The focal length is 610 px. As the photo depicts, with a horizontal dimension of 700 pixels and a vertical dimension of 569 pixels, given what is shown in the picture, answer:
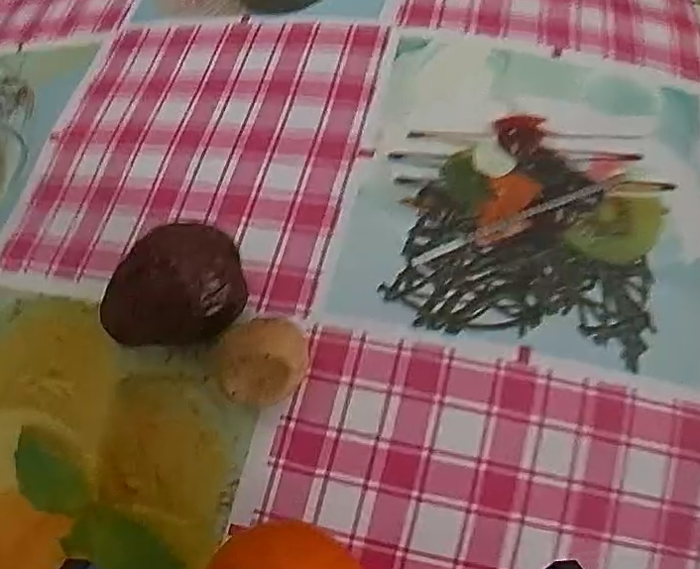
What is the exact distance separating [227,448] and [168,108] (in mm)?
133

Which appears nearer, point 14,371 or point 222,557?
point 222,557

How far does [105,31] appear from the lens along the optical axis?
248 millimetres

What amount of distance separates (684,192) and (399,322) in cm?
10.6

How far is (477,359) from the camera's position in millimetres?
161

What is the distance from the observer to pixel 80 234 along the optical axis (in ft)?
0.648

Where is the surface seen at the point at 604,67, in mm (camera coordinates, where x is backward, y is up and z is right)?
(-201, 83, 92)

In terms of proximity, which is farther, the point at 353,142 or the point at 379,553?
the point at 353,142

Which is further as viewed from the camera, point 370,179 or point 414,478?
point 370,179

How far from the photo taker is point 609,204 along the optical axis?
17.9 cm

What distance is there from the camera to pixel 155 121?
0.711ft

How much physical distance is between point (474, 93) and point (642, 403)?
0.116 metres

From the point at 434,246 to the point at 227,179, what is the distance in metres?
0.072

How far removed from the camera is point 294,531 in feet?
0.404

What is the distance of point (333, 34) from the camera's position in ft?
0.731

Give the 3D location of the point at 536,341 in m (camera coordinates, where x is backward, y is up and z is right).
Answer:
(-0.162, -0.014, 0.051)

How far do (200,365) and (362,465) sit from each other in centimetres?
5.5

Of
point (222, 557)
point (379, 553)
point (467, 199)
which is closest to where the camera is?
point (222, 557)

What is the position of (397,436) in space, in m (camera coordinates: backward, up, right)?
(-0.154, -0.039, 0.012)

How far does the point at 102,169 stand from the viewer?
0.690ft

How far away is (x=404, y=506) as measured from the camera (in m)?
0.146

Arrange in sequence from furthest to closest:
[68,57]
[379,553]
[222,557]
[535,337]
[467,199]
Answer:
1. [68,57]
2. [467,199]
3. [535,337]
4. [379,553]
5. [222,557]

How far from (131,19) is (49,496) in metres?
0.207
